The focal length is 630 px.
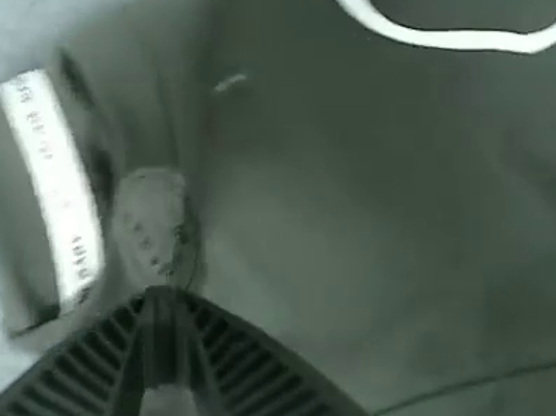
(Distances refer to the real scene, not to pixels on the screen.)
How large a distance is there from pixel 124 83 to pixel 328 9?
57 mm

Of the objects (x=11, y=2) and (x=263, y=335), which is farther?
(x=11, y=2)

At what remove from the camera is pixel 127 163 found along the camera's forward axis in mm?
160

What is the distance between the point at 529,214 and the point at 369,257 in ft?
0.140

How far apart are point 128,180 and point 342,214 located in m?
0.058

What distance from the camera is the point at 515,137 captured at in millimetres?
173

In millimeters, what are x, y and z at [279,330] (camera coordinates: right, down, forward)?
(0, 32, 169)

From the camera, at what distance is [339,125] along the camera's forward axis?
171mm

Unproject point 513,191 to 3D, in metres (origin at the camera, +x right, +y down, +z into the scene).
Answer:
(0.061, -0.004, 0.174)

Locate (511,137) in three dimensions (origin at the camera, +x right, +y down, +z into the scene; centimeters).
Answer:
(6.0, -1.8, 17.3)

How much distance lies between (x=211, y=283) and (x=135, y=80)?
56mm

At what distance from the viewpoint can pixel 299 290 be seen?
0.559 ft

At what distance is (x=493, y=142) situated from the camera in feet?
0.567

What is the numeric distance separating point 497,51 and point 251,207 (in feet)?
0.246

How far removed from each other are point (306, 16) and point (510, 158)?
0.065m

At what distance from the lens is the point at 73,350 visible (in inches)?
4.13

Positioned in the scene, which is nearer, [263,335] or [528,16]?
[263,335]

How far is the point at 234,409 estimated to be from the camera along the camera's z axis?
95mm

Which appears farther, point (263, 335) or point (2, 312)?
point (2, 312)

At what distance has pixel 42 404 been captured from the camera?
9.2 centimetres

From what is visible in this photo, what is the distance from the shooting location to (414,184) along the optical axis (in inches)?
6.82
